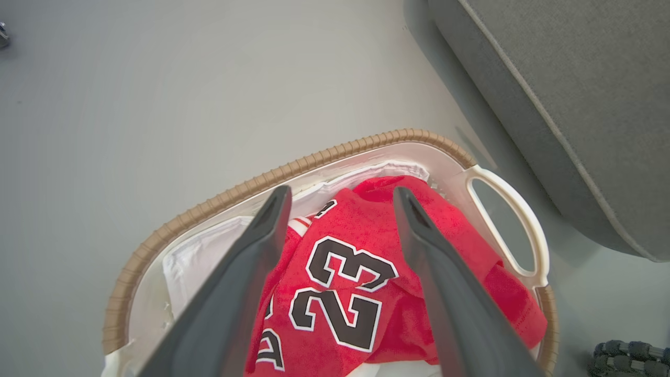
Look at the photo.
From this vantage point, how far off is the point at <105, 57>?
From the lens, the point at <105, 57> is about 34.9 cm away.

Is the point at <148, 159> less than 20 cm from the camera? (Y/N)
N

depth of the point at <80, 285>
Along the camera's viewing axis, the point at <80, 285> is 27.2 cm out.

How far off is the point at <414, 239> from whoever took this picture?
The estimated depth of the point at <414, 239> from the camera is 9.4 cm.

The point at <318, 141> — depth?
The camera is separated from the point at <318, 141> by 39.8 cm.

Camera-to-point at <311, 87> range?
The depth of the point at <311, 87> is 42.3 cm.

